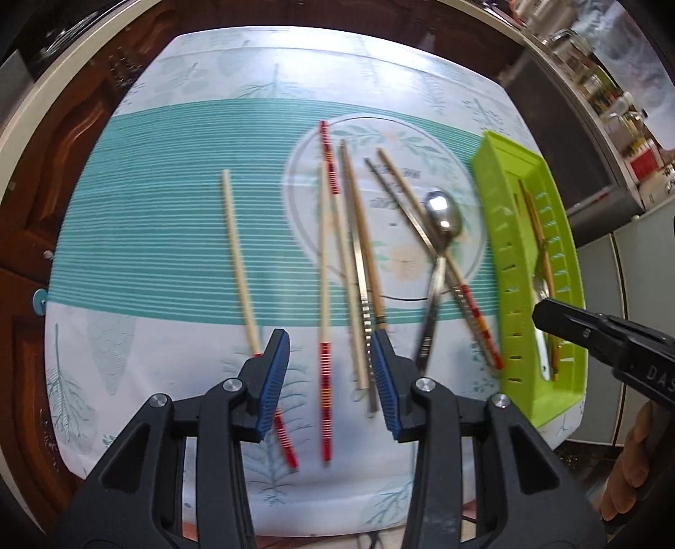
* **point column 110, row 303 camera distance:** 154mm
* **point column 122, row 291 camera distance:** 159mm
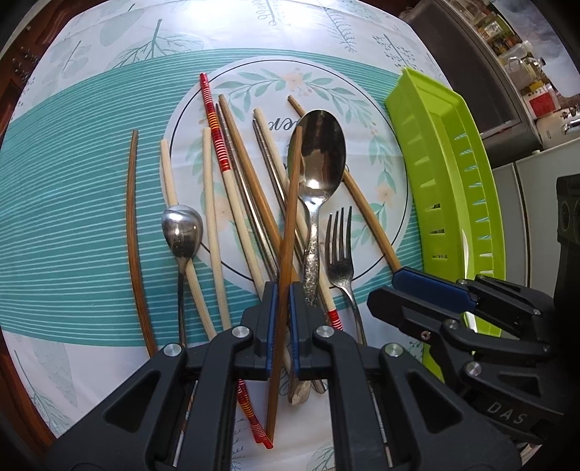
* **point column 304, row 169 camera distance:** 140mm
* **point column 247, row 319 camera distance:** 89mm
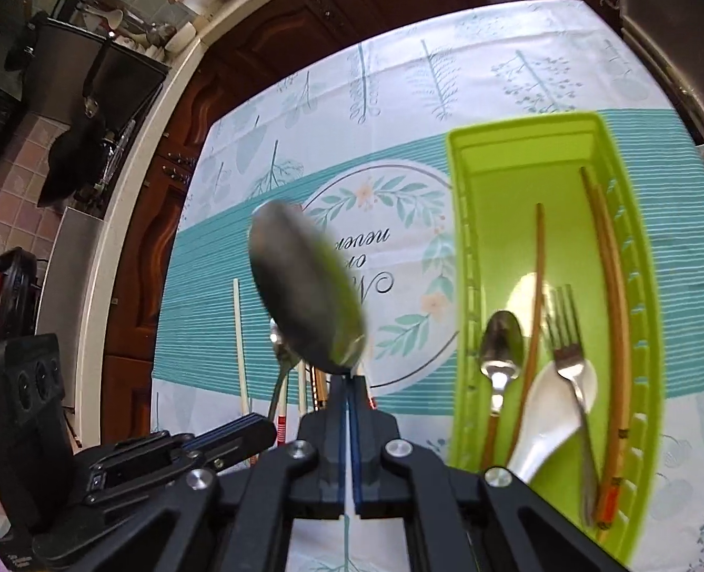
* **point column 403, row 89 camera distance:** 301mm
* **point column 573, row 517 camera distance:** 126mm
